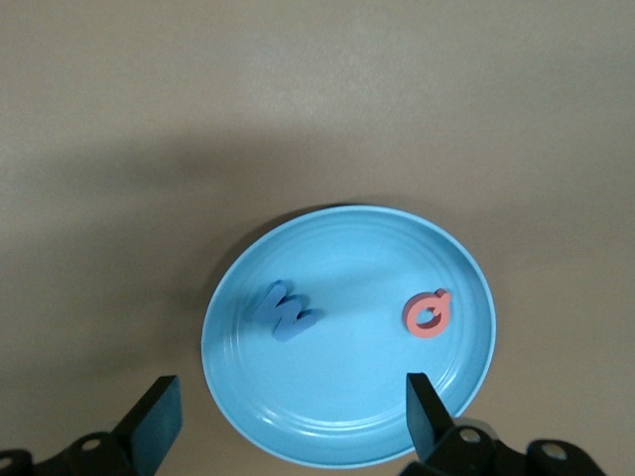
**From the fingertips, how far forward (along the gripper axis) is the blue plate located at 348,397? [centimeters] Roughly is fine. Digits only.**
12

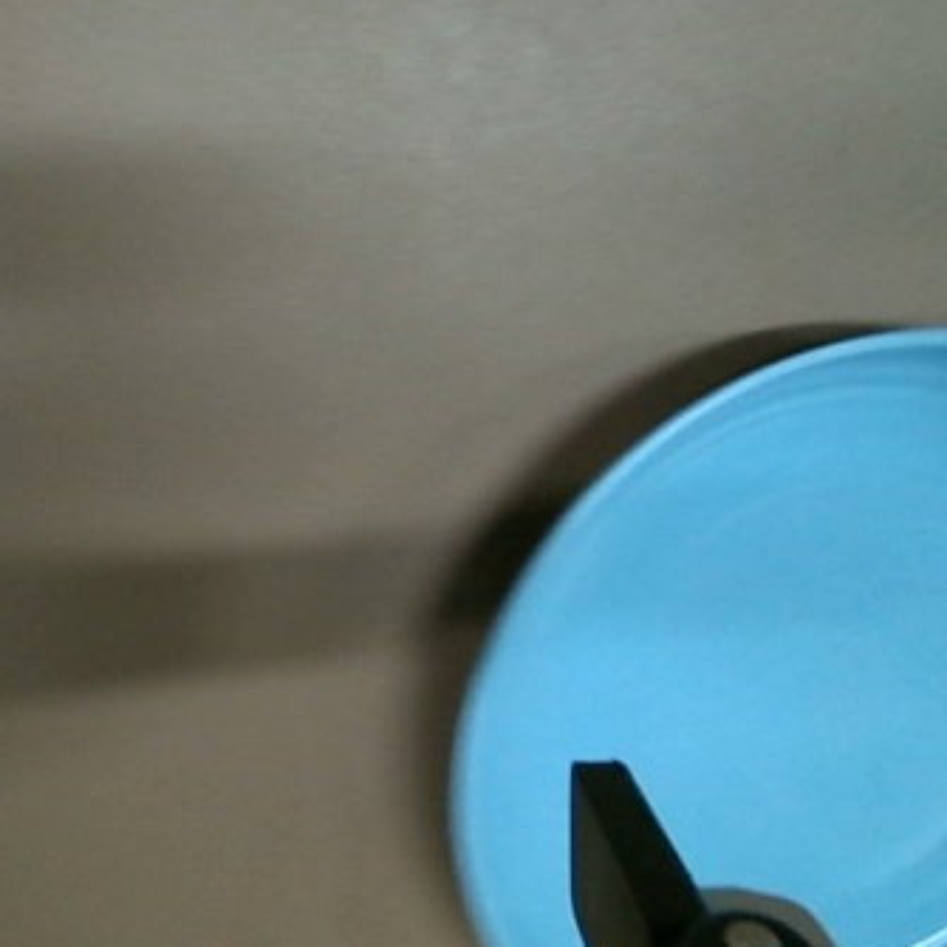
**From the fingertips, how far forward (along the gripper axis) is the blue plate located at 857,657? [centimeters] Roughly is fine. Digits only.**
10

